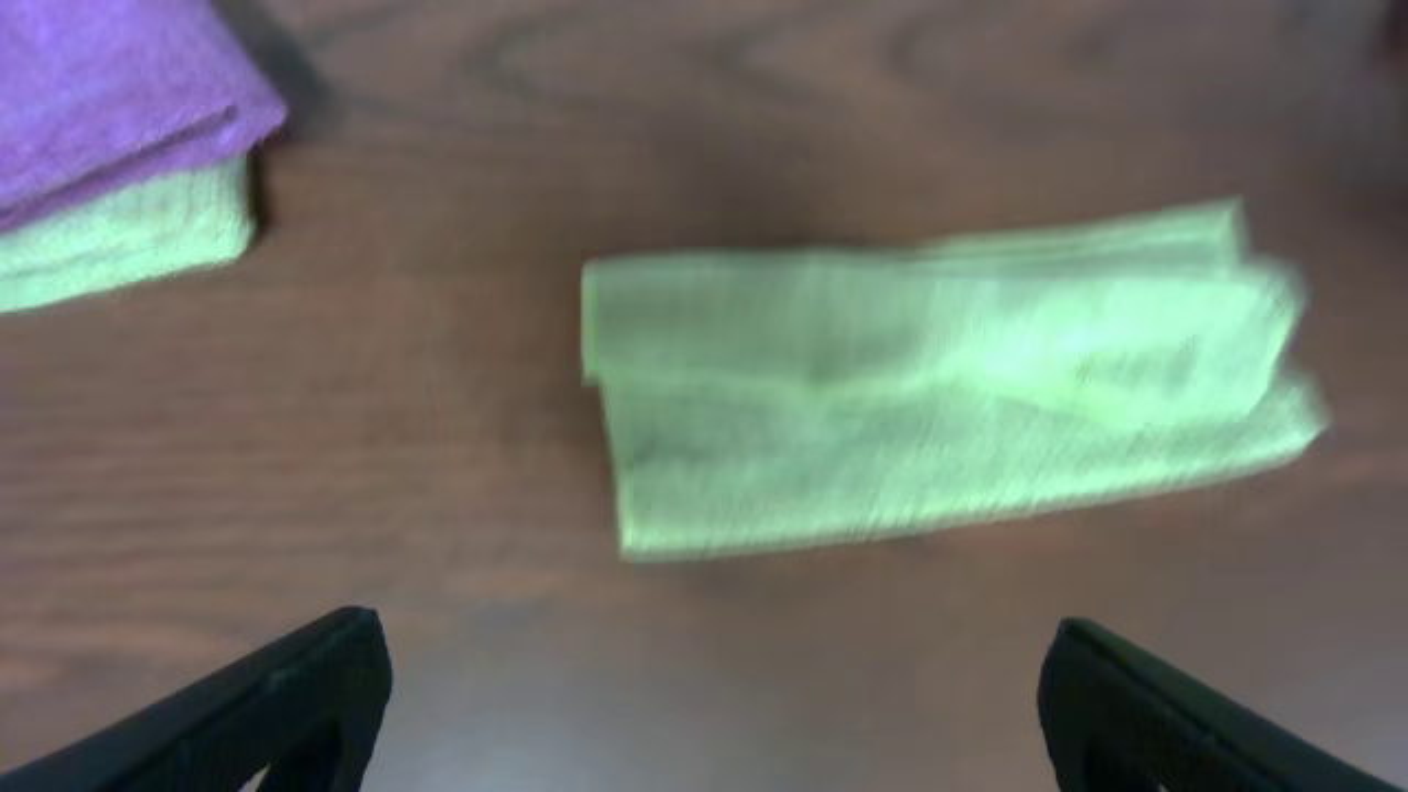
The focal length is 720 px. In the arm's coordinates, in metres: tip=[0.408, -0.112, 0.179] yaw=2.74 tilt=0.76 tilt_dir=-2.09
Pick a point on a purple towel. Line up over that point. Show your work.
Purple towel: pixel (139, 97)
Going straight down, the gripper lands at: (651, 627)
Offset right in the picture: about -0.181 m
Offset up in the picture: about 0.171 m
Picture right, in the arm's axes = (cos(yaw), sin(yaw)) = (cos(2.74), sin(2.74)) = (-0.920, 0.391)
Picture up, in the arm's axes = (-sin(yaw), cos(yaw)) = (-0.391, -0.920)
Move = offset right * picture right + offset up * picture up = -0.181 * (-0.920, 0.391) + 0.171 * (-0.391, -0.920) = (0.100, -0.228) m
Goal = tip + move = (0.408, -0.112) + (0.100, -0.228) = (0.508, -0.340) m
Distance to move = sqrt(0.100^2 + (-0.228)^2) = 0.249 m
Lined up already (within 0.02 m)? 0.249 >= 0.02, so no
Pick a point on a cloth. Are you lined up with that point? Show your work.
Cloth: pixel (867, 394)
Going straight down, the gripper lands at: (651, 627)
Offset right in the picture: about 0.088 m
Offset up in the picture: about 0.094 m
Picture right, in the arm's axes = (cos(yaw), sin(yaw)) = (cos(2.74), sin(2.74)) = (-0.920, 0.391)
Picture up, in the arm's axes = (-sin(yaw), cos(yaw)) = (-0.391, -0.920)
Move = offset right * picture right + offset up * picture up = 0.088 * (-0.920, 0.391) + 0.094 * (-0.391, -0.920) = (-0.118, -0.052) m
Goal = tip + move = (0.408, -0.112) + (-0.118, -0.052) = (0.290, -0.164) m
Distance to move = sqrt((-0.118)^2 + (-0.052)^2) = 0.129 m
Lined up (within 0.02 m)? 0.129 >= 0.02, so no
